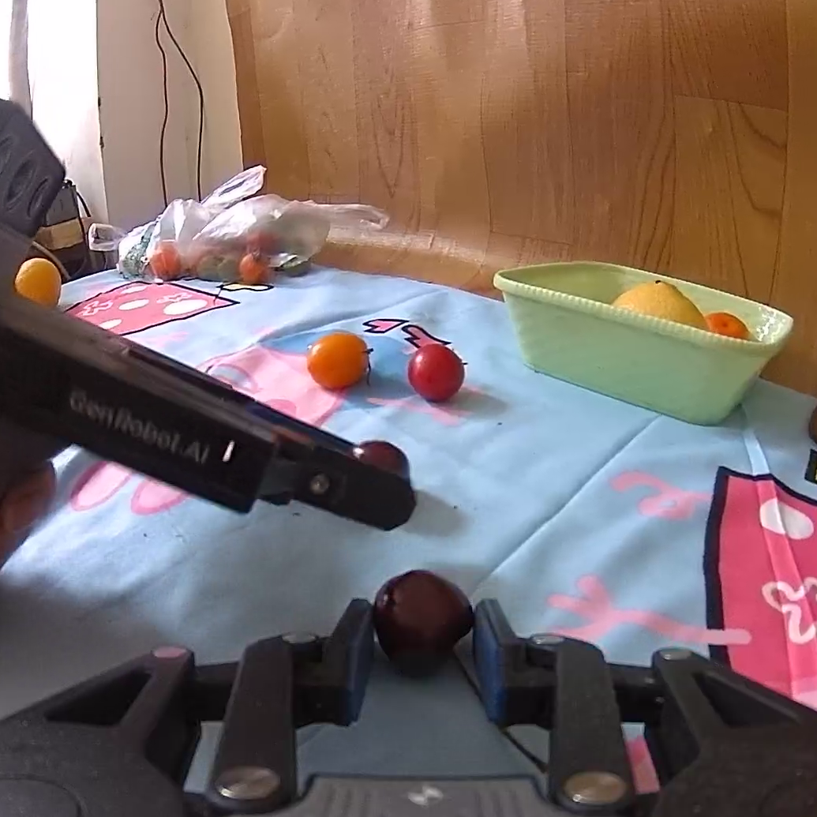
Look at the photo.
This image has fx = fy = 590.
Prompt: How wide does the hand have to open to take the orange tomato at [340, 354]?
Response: About 3.3 centimetres.

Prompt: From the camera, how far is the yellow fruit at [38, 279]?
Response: I'd estimate 47.7 centimetres.

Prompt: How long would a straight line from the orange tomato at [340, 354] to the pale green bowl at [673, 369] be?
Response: roughly 17.5 centimetres

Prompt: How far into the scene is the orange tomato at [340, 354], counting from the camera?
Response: That's 30.7 centimetres.

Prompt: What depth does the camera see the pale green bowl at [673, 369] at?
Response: Roughly 28.1 centimetres from the viewpoint.

